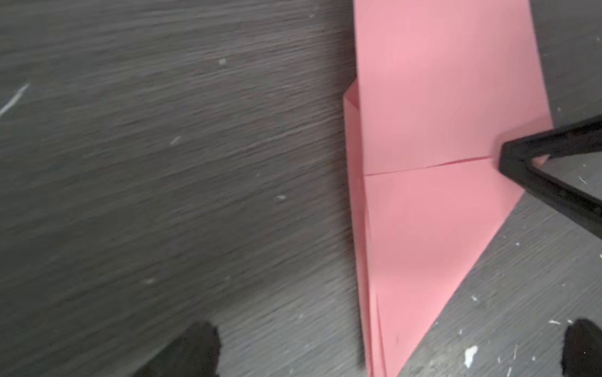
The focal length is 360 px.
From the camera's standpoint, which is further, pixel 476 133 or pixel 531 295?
pixel 531 295

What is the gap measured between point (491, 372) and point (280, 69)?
7.65 inches

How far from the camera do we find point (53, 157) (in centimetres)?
17.5

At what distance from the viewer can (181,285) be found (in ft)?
0.583

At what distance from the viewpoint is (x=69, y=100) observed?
0.178 metres

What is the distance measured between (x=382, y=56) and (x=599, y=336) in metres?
0.149

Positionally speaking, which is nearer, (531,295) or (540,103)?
(540,103)

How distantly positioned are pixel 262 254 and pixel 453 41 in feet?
0.474

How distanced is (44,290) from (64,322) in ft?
0.044

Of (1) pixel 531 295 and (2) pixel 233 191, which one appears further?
(1) pixel 531 295

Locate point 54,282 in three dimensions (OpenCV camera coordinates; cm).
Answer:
(-9.1, 3.2, 17.1)

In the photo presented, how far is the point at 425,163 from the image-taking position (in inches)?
7.02

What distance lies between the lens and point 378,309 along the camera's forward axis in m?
0.181

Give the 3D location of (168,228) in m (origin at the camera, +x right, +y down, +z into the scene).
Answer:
(-0.054, 0.015, 0.179)

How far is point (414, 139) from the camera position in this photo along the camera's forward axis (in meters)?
0.180

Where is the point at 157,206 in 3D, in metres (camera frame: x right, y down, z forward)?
(-0.059, 0.006, 0.179)

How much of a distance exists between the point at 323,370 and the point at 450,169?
109 mm

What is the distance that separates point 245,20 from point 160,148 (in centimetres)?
7.4

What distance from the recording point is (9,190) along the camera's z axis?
0.172 metres

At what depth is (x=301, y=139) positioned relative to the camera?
0.632 feet

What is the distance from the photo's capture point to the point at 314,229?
0.189 meters
